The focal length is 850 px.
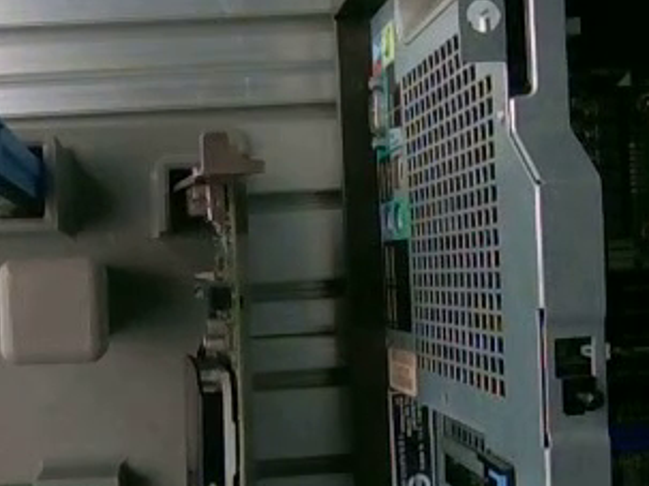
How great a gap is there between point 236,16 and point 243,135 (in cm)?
5.3

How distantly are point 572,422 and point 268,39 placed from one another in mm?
227

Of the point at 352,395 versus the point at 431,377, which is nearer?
the point at 431,377

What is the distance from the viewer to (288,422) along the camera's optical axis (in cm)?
37.6

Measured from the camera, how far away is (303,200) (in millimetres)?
382

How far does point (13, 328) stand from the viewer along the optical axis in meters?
0.22

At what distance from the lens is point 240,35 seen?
1.244 feet

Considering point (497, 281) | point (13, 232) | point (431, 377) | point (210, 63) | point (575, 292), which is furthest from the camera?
point (210, 63)

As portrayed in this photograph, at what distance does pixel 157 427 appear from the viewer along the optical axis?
1.192 ft

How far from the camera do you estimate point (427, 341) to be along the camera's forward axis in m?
0.31

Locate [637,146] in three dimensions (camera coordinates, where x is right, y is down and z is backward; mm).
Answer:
(132, -40, -389)

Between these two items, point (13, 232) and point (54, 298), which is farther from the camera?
point (13, 232)

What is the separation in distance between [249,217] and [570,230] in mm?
182

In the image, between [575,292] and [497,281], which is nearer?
[575,292]

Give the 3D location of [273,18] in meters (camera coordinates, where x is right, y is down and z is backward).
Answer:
(-0.024, -0.099, -0.382)

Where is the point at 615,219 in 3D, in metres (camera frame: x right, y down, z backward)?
(0.123, -0.009, -0.386)

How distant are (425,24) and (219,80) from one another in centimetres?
10.9

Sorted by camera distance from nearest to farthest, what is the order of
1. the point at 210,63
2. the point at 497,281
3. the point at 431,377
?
the point at 497,281
the point at 431,377
the point at 210,63

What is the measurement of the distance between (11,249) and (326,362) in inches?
5.83

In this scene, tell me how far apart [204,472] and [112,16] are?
20.4cm

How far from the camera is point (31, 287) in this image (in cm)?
22.1

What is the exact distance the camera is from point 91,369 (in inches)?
14.12

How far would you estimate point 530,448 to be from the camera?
228mm
